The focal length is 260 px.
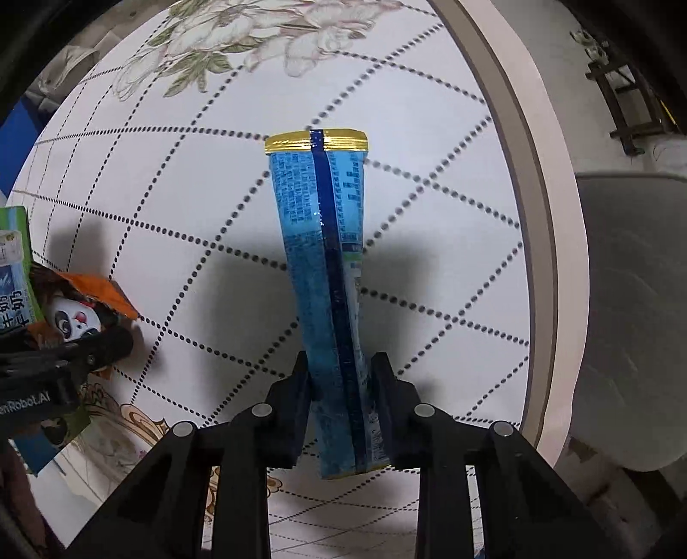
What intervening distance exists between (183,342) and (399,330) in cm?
11.8

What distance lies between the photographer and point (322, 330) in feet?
0.343

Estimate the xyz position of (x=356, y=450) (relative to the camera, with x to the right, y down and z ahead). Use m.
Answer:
(0.007, 0.075, 0.109)

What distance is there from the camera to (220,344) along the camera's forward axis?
12.9 centimetres

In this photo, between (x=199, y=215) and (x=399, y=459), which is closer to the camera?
(x=399, y=459)

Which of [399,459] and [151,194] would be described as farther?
[151,194]

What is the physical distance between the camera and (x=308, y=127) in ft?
0.338

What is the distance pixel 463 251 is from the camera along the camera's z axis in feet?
0.381

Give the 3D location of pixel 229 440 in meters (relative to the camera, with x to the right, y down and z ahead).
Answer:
(-0.031, 0.041, 0.060)

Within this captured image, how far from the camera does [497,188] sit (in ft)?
0.354

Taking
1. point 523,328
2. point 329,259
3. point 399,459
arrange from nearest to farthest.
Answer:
point 399,459, point 329,259, point 523,328

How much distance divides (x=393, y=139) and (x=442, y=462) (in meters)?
0.123

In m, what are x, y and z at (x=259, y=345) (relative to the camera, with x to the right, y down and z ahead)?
(-0.042, 0.028, 0.128)

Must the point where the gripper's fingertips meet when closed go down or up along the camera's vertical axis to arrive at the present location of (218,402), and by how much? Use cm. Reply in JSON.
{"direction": "down", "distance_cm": 3.1}

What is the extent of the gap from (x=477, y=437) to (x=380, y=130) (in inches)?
4.95

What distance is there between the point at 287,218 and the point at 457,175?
0.263ft

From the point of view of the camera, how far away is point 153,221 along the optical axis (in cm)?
11.3

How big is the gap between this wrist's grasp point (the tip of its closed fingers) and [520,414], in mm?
136

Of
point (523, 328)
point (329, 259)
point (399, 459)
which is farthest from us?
point (523, 328)

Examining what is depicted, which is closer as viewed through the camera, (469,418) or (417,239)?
(417,239)

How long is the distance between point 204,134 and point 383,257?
0.359 ft

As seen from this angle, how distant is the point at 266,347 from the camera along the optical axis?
0.422ft

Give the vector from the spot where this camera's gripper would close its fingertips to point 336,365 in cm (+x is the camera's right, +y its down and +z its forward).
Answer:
(-0.4, -0.6, -2.4)

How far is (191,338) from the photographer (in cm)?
12.8

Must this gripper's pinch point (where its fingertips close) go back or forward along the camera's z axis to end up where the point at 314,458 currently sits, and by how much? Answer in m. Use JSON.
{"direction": "forward", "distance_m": 0.020}

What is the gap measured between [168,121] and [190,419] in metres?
0.185

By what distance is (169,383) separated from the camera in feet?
0.446
